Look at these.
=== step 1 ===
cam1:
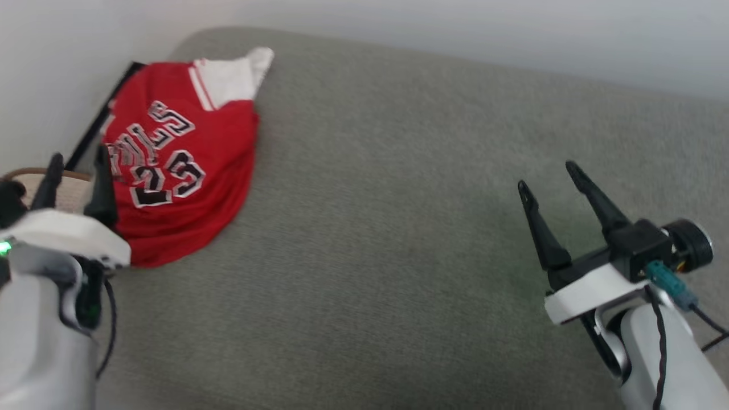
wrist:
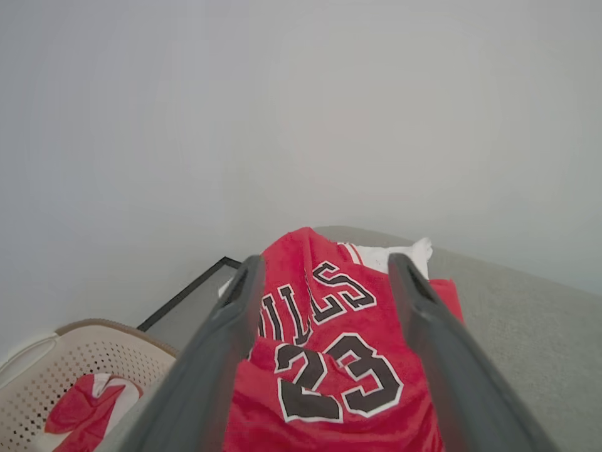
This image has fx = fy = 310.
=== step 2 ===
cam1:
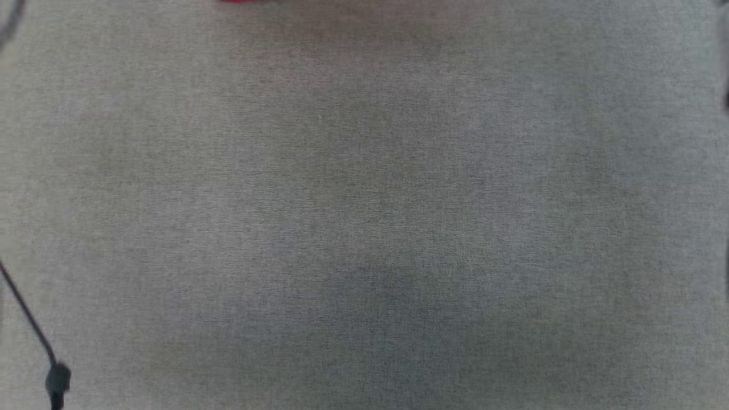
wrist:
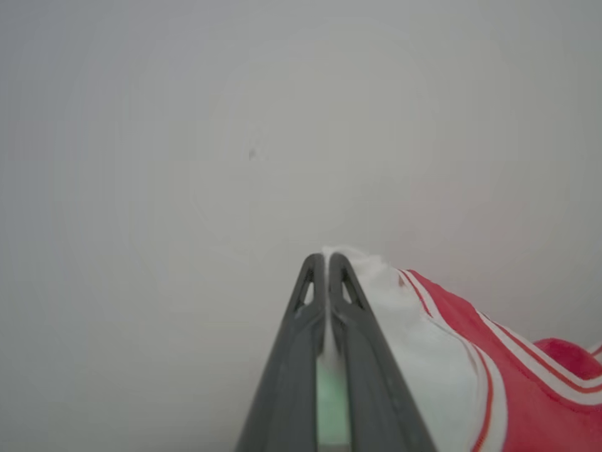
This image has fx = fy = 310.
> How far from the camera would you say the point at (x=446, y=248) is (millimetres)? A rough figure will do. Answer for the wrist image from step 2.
297
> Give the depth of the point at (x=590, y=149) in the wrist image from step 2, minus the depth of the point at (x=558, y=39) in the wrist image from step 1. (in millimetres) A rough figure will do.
-110
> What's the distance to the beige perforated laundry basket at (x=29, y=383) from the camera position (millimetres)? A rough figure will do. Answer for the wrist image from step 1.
519
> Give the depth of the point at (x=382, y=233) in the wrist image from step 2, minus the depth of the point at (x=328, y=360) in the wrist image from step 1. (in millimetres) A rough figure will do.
46
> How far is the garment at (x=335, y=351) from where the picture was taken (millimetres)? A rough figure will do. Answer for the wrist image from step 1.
263
